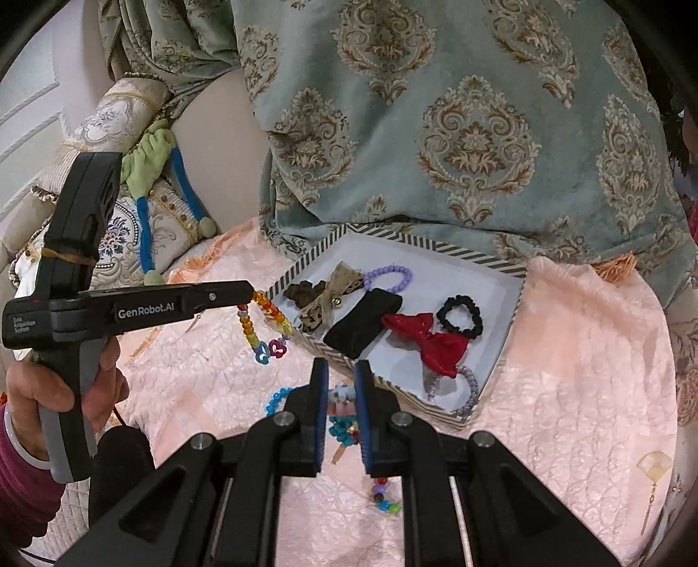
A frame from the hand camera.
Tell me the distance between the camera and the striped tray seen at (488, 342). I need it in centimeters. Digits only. 27.7
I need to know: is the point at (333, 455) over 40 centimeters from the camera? No
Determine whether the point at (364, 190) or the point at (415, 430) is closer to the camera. point at (415, 430)
